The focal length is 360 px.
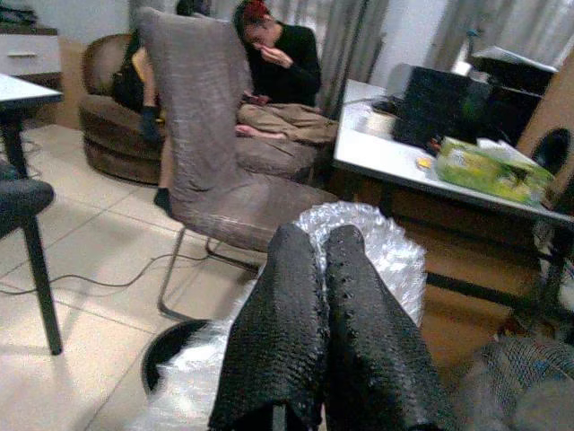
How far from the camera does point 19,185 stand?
167 mm

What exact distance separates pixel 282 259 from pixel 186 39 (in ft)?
3.20

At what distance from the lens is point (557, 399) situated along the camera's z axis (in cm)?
60.2

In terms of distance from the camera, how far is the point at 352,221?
107mm

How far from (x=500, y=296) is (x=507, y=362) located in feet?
0.48

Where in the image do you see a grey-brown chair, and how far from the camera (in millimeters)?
[202, 153], 1002 millimeters

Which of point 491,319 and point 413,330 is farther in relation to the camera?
point 491,319

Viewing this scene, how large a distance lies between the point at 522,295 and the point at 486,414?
343 mm

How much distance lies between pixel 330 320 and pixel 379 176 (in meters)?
0.65

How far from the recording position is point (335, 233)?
0.09 meters

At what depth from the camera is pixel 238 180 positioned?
117.9 cm

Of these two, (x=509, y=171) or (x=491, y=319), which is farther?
(x=491, y=319)

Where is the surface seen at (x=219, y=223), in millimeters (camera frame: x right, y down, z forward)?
(-178, 39, 954)

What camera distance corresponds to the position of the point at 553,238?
81.6 cm

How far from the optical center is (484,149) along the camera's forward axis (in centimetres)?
69.1

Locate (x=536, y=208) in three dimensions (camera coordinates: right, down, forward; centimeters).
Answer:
(46.5, 0.2, 67.4)

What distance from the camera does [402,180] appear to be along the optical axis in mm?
689

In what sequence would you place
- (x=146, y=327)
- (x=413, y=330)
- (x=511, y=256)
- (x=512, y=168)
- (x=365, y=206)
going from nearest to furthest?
1. (x=413, y=330)
2. (x=365, y=206)
3. (x=512, y=168)
4. (x=511, y=256)
5. (x=146, y=327)

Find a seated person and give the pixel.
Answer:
(282, 68)
